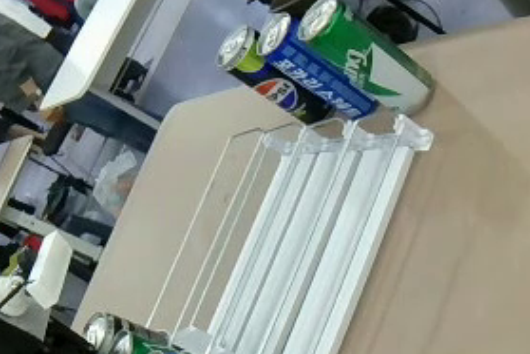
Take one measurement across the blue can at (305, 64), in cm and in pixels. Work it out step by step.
Actual span: about 13.7 cm
Edge pixels: (264, 25), (360, 117)
Span in the image = sqrt((360 - 264)^2 + (117 - 25)^2) = 133 px
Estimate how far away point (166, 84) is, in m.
3.958
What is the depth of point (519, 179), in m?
0.490
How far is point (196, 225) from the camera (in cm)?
93.0
